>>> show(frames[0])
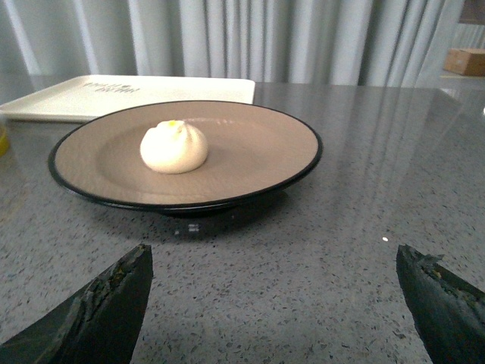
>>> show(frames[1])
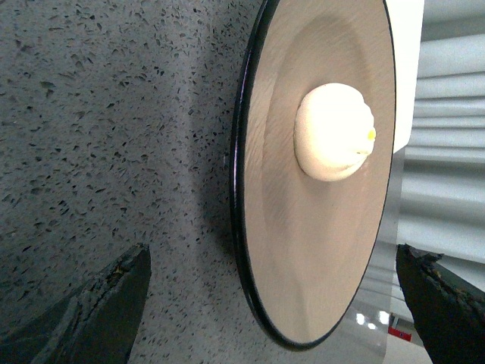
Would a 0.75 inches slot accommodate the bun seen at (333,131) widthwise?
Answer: No
